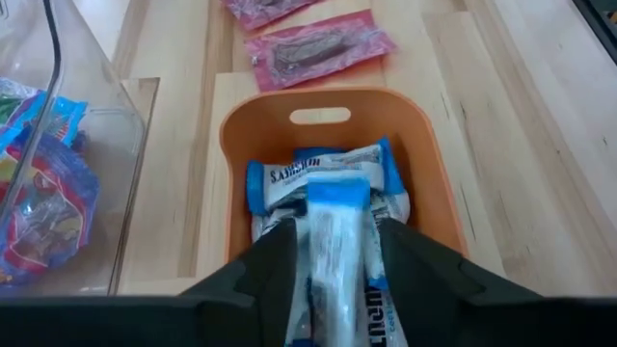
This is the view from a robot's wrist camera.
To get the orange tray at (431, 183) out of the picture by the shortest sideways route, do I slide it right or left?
right
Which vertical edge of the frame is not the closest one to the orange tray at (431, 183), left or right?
left
